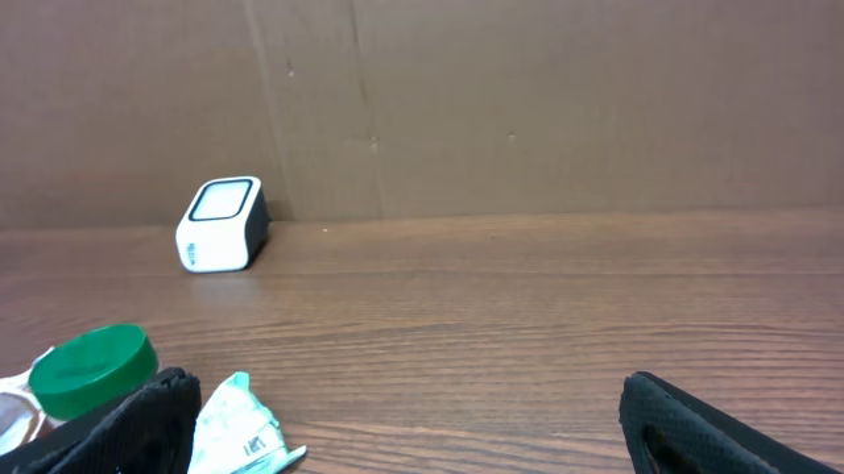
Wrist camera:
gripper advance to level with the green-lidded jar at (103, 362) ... 14.2 cm
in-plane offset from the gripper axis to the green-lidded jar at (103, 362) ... 20.5 cm left, 11.8 cm down
